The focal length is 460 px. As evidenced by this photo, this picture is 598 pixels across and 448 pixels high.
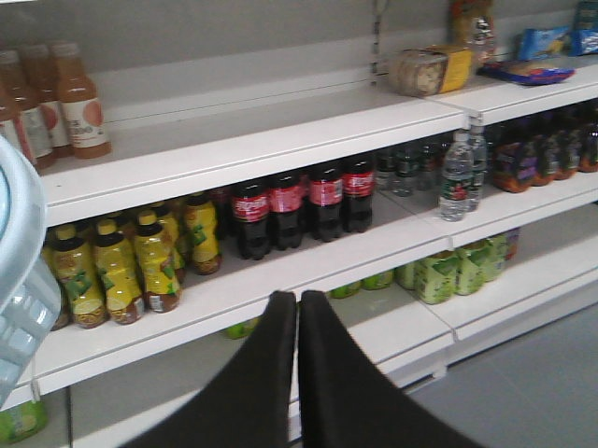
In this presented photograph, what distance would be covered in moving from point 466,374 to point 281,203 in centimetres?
72.9

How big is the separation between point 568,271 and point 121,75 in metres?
1.323

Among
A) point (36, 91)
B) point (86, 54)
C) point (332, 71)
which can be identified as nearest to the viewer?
point (36, 91)

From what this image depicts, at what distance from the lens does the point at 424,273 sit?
1.223 m

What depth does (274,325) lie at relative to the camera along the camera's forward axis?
9.6 cm

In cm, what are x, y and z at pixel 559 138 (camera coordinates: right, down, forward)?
(71.5, -19.5, 126.7)

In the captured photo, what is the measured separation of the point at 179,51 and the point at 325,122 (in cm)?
35.0

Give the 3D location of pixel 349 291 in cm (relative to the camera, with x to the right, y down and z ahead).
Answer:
(14.8, 22.8, 128.6)

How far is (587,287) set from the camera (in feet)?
4.720

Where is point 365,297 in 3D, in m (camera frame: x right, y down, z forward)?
(0.194, 0.246, 1.302)

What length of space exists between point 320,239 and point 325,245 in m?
0.022

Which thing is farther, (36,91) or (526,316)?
(526,316)

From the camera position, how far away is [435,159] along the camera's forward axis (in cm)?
128.4

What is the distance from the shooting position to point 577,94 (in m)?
1.072

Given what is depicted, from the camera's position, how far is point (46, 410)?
3.317ft

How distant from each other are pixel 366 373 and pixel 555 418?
1.326 meters

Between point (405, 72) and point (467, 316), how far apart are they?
65.0 cm

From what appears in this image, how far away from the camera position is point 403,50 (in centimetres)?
124.2

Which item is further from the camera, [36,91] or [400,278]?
[400,278]

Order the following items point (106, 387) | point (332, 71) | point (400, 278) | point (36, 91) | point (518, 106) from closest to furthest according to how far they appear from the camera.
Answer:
1. point (36, 91)
2. point (518, 106)
3. point (106, 387)
4. point (332, 71)
5. point (400, 278)

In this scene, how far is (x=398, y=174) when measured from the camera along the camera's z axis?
1.290 metres

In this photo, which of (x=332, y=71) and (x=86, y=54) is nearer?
(x=86, y=54)

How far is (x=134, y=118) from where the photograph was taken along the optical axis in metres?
1.009
